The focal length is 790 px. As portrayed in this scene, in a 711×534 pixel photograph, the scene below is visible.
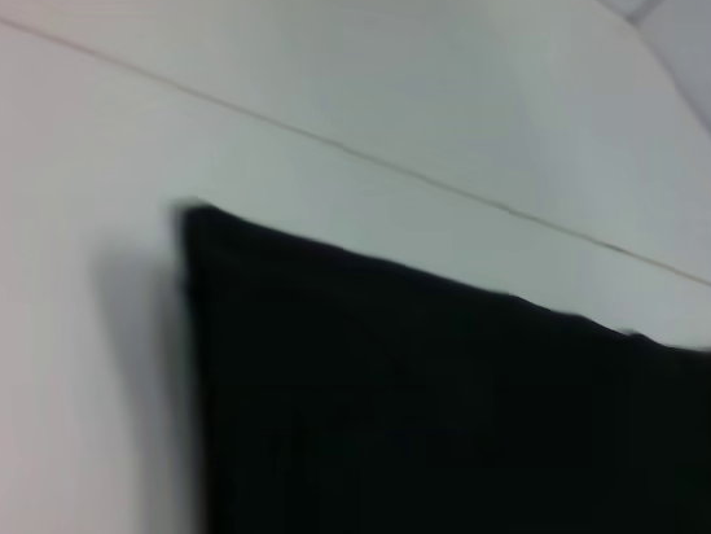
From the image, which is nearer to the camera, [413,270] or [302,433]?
[302,433]

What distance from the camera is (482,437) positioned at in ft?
1.195

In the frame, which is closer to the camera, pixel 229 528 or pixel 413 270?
pixel 229 528

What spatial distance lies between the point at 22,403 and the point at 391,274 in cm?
20.4

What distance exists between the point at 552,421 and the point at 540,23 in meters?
0.628

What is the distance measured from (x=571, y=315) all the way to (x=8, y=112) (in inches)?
13.50

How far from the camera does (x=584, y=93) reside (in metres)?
0.848

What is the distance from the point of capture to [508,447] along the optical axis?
1.220ft

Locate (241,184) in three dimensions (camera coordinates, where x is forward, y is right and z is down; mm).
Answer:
(377, -54, -39)

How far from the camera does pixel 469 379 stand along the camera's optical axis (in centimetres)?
38.7

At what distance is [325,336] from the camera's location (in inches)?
13.24

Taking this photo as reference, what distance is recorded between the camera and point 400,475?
1.032 ft

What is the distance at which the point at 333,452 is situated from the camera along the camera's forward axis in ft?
0.977

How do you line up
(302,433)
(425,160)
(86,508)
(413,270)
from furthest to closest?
(425,160)
(413,270)
(302,433)
(86,508)

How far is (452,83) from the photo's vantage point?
0.628 m

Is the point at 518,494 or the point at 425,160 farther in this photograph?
the point at 425,160

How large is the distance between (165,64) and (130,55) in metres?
0.019

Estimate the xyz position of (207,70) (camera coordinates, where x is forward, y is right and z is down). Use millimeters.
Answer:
(420, -78, -104)

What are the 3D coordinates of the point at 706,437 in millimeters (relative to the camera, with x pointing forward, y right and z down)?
(509, 222, 108)

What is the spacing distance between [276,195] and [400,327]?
0.090 meters

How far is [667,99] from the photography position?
1078 millimetres

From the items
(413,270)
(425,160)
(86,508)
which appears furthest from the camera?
(425,160)

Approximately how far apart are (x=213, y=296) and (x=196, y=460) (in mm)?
68
